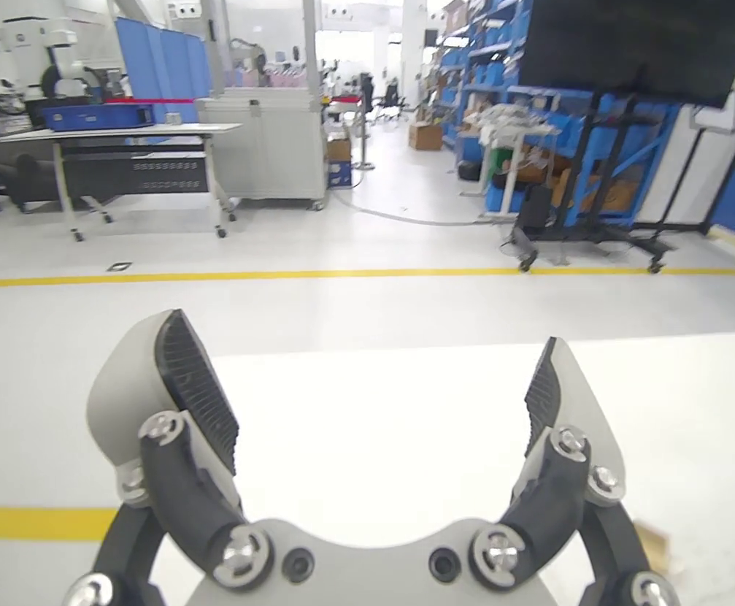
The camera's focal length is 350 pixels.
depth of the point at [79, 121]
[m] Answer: 2.44m
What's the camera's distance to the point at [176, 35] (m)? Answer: 6.51m
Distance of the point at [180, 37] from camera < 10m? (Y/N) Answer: Y
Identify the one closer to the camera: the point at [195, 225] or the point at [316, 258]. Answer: the point at [316, 258]
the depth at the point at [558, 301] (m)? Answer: 2.03m
